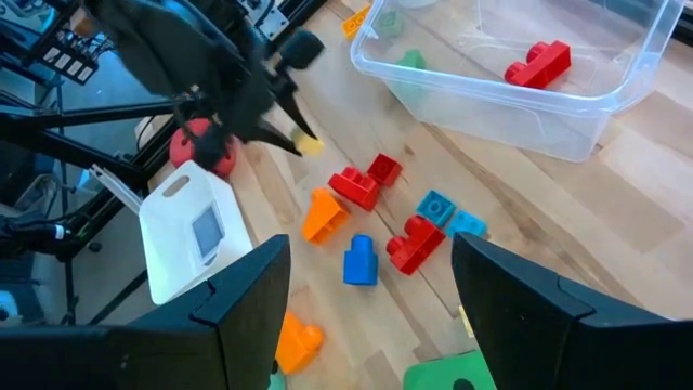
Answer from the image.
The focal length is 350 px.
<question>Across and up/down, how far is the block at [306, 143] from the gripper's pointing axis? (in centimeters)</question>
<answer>left: 5.8 centimeters and down: 4.0 centimeters</answer>
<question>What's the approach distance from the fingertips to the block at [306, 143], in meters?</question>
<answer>0.339 meters</answer>
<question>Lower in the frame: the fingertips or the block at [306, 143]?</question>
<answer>the fingertips</answer>
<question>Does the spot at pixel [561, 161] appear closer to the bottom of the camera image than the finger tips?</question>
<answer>no</answer>
